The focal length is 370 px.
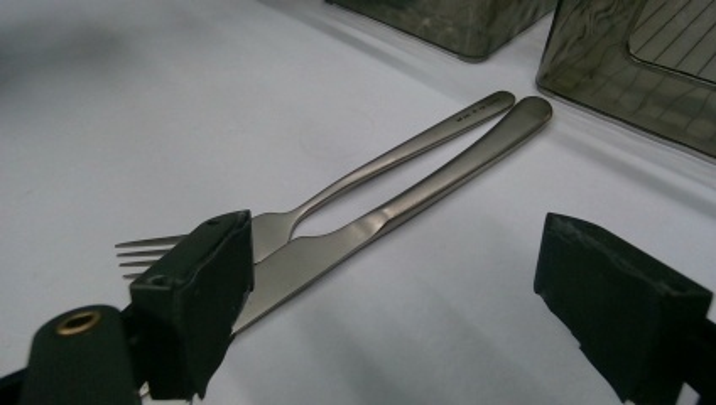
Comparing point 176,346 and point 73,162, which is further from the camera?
point 73,162

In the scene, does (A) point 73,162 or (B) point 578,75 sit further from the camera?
(A) point 73,162

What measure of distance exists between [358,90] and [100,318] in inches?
6.99

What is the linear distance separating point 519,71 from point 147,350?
21.5cm

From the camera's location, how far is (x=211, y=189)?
0.177 meters

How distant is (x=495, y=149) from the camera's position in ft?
0.552

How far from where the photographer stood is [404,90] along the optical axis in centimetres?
20.7

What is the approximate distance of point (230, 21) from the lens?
11.30 inches

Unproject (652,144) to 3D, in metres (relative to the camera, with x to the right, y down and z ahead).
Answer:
(0.131, -0.026, 0.162)

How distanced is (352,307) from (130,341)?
0.080 meters

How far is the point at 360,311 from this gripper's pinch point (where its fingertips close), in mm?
38

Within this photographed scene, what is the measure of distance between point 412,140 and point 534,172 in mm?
56

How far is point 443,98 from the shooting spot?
198mm

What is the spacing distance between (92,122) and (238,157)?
0.111 metres

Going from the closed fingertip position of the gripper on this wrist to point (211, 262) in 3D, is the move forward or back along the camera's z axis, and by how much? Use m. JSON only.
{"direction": "back", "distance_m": 0.040}

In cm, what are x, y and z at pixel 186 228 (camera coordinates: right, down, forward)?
(-7.6, 1.2, 16.4)

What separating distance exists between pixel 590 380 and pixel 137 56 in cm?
32.5

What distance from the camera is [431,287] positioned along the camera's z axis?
0.438 ft

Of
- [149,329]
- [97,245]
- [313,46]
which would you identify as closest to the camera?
[149,329]

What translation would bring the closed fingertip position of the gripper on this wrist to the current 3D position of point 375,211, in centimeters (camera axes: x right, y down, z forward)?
(-0.1, -0.3, 4.3)

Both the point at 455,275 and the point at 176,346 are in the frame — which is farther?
the point at 455,275

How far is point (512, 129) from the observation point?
0.571 feet

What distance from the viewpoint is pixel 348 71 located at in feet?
0.734

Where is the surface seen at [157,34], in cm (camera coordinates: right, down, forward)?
(-15.7, -13.2, 28.7)

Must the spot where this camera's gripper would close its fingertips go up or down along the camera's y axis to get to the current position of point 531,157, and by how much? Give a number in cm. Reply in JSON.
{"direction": "up", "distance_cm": 2.7}

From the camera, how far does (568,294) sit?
2.87 inches

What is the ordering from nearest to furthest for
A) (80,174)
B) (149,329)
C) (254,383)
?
(149,329), (254,383), (80,174)
